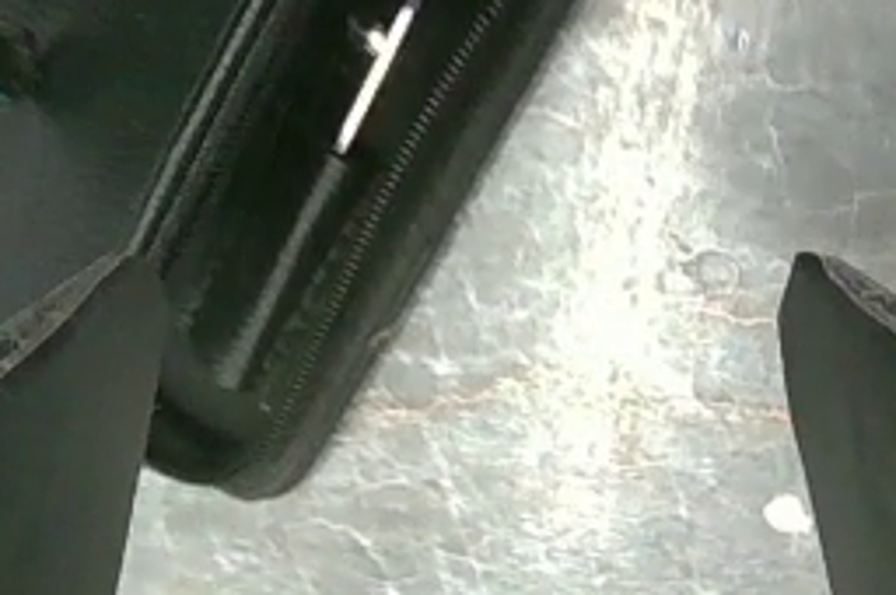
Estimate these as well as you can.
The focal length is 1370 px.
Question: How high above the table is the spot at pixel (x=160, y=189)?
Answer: about 5.4 centimeters

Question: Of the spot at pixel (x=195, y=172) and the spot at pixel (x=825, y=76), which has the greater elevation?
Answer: the spot at pixel (x=195, y=172)

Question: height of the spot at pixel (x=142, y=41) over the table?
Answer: about 4.7 centimeters

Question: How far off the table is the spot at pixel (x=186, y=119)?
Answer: about 5.3 centimeters

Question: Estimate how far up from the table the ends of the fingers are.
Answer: about 8.4 centimeters

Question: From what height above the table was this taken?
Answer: about 21.4 centimeters

